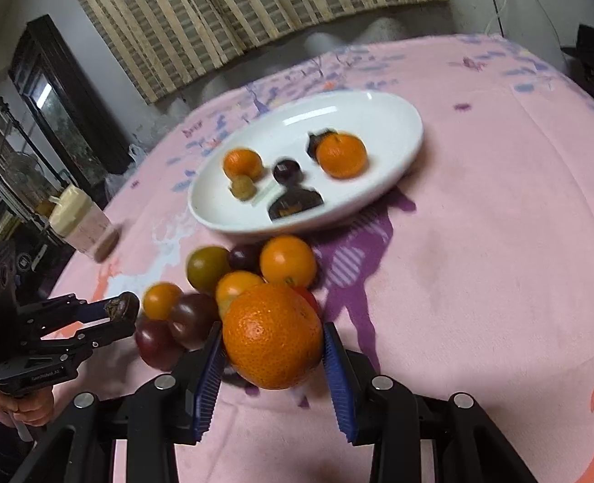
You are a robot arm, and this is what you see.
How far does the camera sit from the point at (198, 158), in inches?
18.2 inches

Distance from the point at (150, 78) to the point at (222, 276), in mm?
1377 millimeters

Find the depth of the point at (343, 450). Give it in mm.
109 millimeters

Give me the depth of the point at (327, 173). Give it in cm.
26.4 centimeters

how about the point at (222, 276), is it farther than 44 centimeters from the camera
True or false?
false

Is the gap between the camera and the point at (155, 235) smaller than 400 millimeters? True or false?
true

